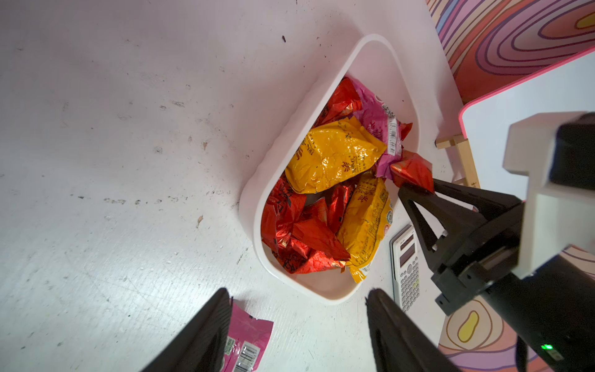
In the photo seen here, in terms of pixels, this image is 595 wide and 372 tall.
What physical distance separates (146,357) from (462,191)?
31.9 cm

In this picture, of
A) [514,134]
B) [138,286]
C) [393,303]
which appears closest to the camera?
[393,303]

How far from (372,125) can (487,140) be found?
0.37m

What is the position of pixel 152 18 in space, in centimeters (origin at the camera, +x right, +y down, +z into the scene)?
(-10.6, -11.2, 15.1)

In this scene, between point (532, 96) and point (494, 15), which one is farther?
point (494, 15)

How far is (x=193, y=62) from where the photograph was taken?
0.17m

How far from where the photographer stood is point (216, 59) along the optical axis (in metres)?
0.18

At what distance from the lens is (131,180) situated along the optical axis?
153 millimetres

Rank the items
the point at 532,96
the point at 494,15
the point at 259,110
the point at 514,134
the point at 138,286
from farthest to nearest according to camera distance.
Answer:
1. the point at 494,15
2. the point at 532,96
3. the point at 259,110
4. the point at 138,286
5. the point at 514,134

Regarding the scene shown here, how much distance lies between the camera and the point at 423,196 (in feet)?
0.69

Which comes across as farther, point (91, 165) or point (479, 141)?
point (479, 141)

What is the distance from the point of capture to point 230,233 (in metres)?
0.20

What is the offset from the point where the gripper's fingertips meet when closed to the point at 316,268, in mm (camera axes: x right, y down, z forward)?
(16, 15, 76)

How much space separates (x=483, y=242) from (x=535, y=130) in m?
0.08

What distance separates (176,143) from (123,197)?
52 millimetres

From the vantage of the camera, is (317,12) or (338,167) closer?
(338,167)

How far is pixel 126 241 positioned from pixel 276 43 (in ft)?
0.69

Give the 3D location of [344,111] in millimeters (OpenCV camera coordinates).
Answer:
(50, -72, 222)

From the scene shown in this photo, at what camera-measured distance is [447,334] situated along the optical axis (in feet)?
2.14

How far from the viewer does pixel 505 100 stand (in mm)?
360

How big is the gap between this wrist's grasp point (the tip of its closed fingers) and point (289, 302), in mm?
184

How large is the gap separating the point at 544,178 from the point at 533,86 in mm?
352

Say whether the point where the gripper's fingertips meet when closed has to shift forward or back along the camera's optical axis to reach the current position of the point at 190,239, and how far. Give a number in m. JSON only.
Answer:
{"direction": "forward", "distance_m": 0.086}

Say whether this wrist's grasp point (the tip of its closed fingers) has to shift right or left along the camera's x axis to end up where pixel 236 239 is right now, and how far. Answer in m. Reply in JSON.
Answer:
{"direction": "left", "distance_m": 0.061}

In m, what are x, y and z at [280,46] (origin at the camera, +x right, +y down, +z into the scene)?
(-0.018, -0.131, 0.213)

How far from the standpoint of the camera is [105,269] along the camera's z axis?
0.15 m

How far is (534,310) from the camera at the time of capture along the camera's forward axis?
0.15 m
